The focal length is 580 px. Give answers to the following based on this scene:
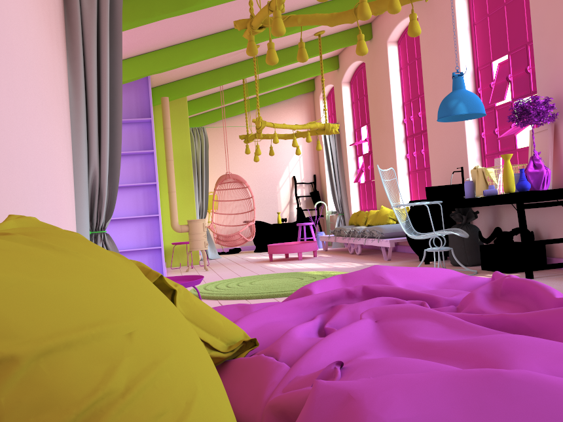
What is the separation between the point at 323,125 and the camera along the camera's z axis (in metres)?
9.78

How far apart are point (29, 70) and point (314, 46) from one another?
26.5 feet

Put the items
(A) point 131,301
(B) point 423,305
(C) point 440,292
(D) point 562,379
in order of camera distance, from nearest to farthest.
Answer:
(A) point 131,301 < (D) point 562,379 < (B) point 423,305 < (C) point 440,292

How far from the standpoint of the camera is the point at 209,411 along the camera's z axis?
0.99 metres

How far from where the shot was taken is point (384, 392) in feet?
3.66

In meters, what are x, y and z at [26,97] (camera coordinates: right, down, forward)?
(-1.13, -0.50, 2.57)

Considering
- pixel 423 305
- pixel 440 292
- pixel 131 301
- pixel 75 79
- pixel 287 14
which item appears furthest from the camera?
pixel 287 14

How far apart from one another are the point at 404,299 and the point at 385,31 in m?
8.49

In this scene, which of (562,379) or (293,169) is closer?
(562,379)

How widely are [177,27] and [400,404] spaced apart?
6.73 meters

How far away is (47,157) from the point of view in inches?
116

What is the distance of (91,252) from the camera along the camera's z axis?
1155 millimetres

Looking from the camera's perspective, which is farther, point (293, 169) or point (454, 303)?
point (293, 169)

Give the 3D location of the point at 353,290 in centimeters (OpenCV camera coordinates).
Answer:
(28, 30, 223)

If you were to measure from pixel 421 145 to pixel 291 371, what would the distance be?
8344 millimetres

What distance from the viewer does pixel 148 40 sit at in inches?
283

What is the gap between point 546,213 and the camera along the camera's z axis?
610 centimetres

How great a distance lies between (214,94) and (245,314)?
10071 millimetres

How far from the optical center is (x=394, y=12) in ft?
13.8

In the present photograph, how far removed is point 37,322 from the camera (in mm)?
831

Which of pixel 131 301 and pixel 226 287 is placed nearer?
pixel 131 301

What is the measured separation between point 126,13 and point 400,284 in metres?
4.33

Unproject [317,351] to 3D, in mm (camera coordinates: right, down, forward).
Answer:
(97, 372, 1541)
